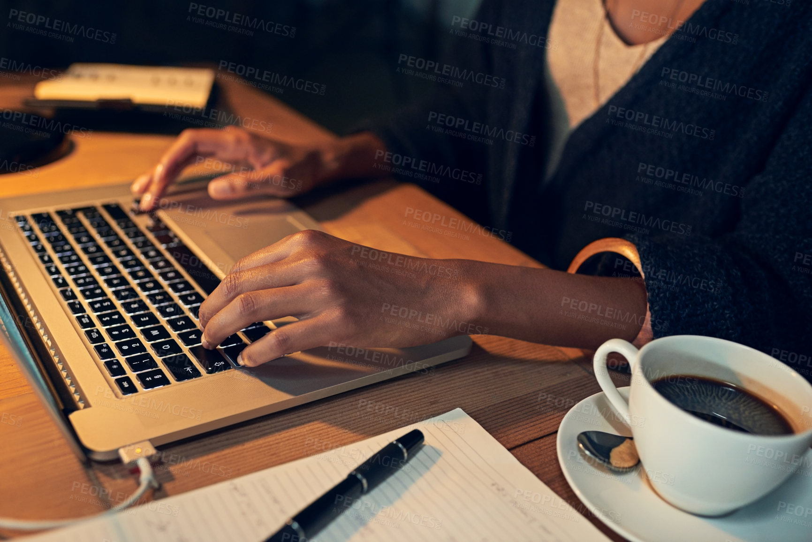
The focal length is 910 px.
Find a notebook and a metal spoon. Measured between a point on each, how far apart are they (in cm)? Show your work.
Notebook: at (130, 84), depth ≈ 114.2 cm
Metal spoon: at (603, 447), depth ≈ 61.7 cm
Gap in the image plane ≈ 59.4 cm
Depth gap = 114.2 - 61.7 = 52.5 cm
Total distance = sqrt(gap in the image plane^2 + depth gap^2) = sqrt(59.4^2 + 52.5^2) = 79.3 cm
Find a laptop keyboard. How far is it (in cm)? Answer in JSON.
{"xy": [132, 296], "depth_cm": 71.1}
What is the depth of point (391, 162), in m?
1.051
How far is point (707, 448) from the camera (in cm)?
54.9
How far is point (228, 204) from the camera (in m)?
0.908
